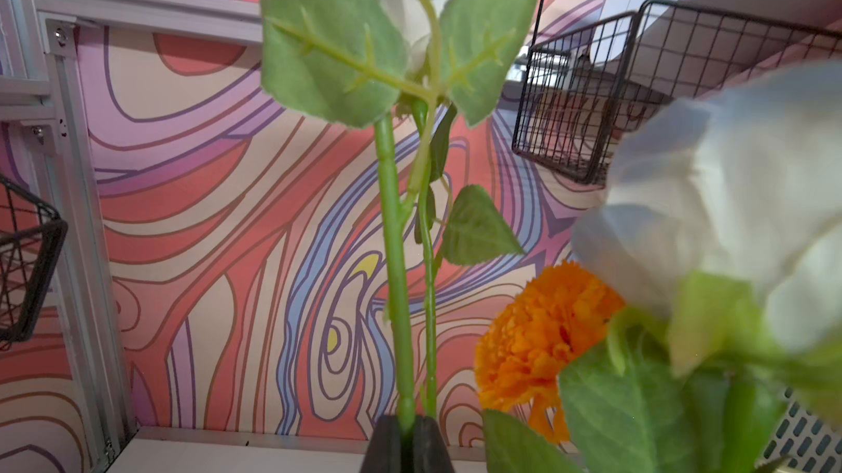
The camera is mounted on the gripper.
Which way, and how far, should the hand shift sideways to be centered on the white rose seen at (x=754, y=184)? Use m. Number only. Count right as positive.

0.059

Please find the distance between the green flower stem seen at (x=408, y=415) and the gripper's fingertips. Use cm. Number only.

0.9

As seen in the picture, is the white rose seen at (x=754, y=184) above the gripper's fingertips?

yes

